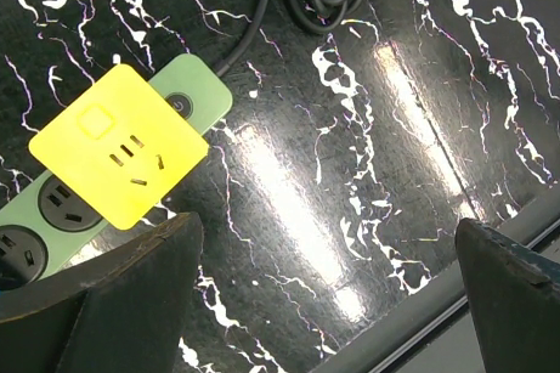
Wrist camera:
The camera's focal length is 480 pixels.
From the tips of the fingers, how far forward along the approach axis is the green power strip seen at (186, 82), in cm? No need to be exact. 15 cm ahead.
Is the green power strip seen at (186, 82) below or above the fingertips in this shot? In the shot, the green power strip seen at (186, 82) is above the fingertips.
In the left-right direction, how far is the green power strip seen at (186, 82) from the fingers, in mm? 90 mm to the left or so.
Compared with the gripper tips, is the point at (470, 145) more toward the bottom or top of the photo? The point at (470, 145) is closer to the top edge than the gripper tips.
